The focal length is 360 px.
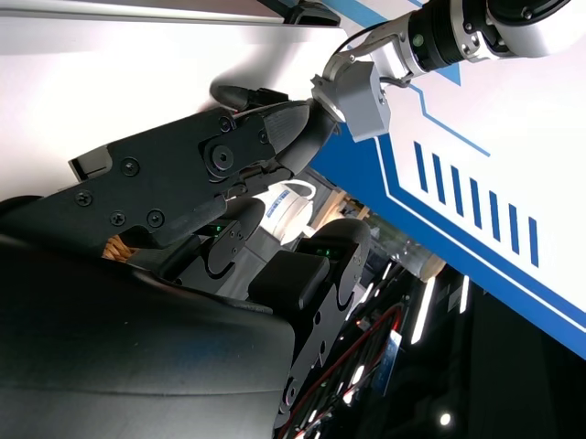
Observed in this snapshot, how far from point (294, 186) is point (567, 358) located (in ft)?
10.189

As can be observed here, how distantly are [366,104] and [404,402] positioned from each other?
4.305m

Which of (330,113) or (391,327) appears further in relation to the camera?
(391,327)

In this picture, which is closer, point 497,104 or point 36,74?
point 36,74

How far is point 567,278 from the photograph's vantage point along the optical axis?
3.429 feet

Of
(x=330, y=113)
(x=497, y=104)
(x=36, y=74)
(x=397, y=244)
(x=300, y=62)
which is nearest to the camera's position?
(x=36, y=74)

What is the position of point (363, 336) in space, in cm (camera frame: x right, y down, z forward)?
(98.5, 166.9, 525.9)

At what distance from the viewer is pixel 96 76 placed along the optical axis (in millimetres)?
227

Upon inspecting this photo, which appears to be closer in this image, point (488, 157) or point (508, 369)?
point (488, 157)

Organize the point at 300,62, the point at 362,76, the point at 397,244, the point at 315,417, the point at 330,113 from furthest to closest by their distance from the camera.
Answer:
1. the point at 315,417
2. the point at 397,244
3. the point at 300,62
4. the point at 330,113
5. the point at 362,76

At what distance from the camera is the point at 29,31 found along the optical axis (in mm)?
177

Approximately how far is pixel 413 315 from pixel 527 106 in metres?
4.408

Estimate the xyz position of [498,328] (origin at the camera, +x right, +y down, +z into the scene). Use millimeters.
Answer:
(1950, 1030, 3437)

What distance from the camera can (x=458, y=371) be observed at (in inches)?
138.21

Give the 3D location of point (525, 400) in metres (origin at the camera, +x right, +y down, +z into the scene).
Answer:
(1.755, 1.366, 2.727)

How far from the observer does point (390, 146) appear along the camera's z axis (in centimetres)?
111.5

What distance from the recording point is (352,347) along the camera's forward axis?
5.204 m

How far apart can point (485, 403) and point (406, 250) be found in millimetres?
2341

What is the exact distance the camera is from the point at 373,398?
4435 mm

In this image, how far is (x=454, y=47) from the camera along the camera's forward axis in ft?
1.181

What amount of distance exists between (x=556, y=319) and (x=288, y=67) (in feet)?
3.729

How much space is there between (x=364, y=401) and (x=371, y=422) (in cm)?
37.5

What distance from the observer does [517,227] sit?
3.444ft
